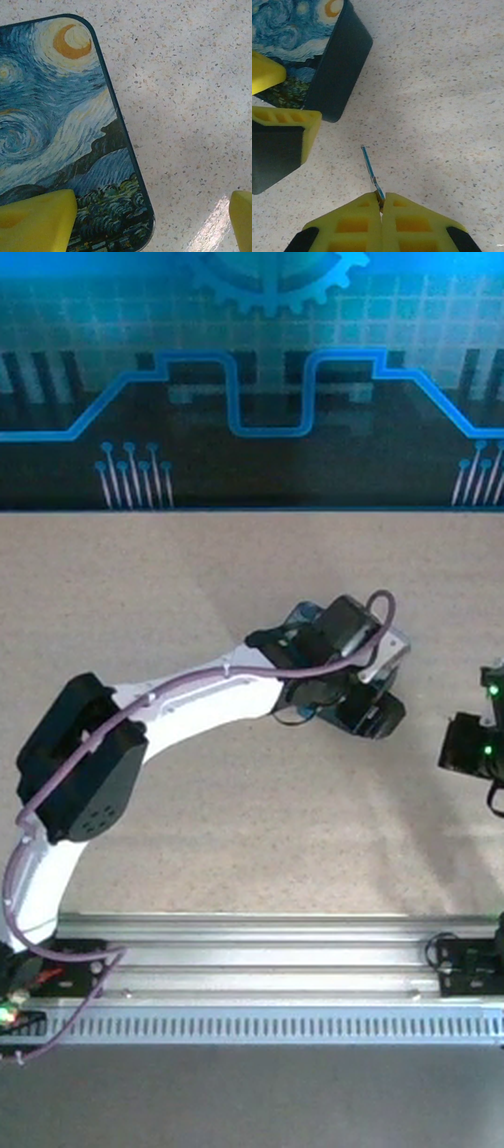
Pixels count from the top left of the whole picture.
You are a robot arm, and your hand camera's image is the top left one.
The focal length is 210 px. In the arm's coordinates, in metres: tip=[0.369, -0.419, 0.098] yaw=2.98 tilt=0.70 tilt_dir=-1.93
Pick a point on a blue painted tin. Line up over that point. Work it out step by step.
Blue painted tin: at (44, 120)
Going straight down, the gripper lands at: (150, 198)
Offset right in the image ≈ -0.053 m
Offset up in the image ≈ 0.037 m
Image right, in the arm's axes = (cos(yaw), sin(yaw)) = (cos(2.98), sin(2.98)) = (-0.987, 0.161)
Image up, in the arm's axes = (-sin(yaw), cos(yaw)) = (-0.161, -0.987)
Move = offset right × image right + offset up × image up = -0.053 × (-0.987, 0.161) + 0.037 × (-0.161, -0.987) = (0.046, -0.045) m
New position = tip + move = (0.369, -0.419) + (0.046, -0.045) = (0.415, -0.464) m
Distance to move = √(0.046² + (-0.045)²) = 0.064 m
Lined up before the move (within 0.02 m)? 0.064 ≥ 0.02, so no
